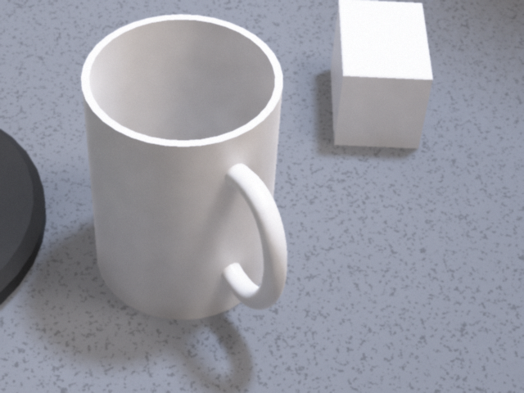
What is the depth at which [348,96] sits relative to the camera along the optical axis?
1.906ft

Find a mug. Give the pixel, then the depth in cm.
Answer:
(185,190), 45.9 cm

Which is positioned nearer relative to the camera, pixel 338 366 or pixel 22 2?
pixel 338 366

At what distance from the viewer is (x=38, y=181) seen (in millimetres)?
558

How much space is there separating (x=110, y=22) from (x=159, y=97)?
0.160 meters

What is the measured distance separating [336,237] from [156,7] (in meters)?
0.207

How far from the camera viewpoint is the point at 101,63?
48.5 cm

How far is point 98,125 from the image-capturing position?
0.455m

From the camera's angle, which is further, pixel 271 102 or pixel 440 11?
pixel 440 11

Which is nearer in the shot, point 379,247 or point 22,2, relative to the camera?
point 379,247

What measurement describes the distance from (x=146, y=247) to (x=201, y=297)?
40 millimetres

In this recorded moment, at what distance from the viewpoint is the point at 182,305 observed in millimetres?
514

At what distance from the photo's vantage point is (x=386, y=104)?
1.919ft

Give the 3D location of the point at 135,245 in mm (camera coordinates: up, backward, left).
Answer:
(-21, -491, 55)

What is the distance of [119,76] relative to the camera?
1.648 ft

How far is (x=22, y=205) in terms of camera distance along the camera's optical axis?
1.778 feet

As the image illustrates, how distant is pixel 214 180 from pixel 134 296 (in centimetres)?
8.8

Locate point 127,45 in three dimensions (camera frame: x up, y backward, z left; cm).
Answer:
(6.6, -49.5, 5.9)
